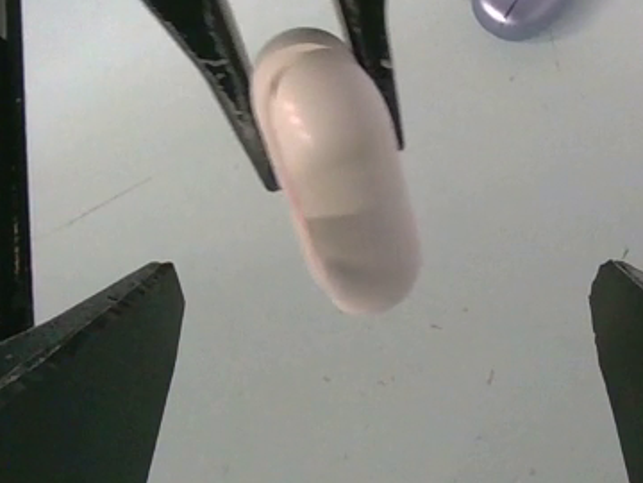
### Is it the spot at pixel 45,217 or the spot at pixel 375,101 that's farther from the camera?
spot at pixel 45,217

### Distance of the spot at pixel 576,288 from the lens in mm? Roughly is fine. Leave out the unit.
390

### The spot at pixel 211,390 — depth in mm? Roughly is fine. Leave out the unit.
417

